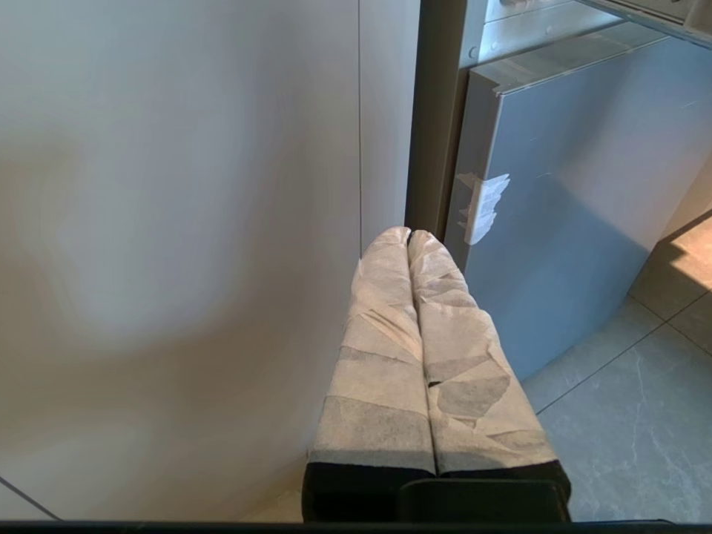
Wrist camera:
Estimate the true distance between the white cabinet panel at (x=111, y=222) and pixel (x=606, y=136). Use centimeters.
They're about 58 centimeters apart.
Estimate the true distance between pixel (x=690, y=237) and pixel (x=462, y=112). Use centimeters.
They're about 135 centimeters apart.
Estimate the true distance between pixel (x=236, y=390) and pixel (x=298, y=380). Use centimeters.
They're about 11 centimeters apart.
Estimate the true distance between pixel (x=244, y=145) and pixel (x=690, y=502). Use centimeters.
They're about 109 centimeters apart.
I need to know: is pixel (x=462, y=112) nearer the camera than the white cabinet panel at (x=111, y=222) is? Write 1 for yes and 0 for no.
0
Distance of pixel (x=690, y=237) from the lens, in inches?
Its depth is about 59 inches.
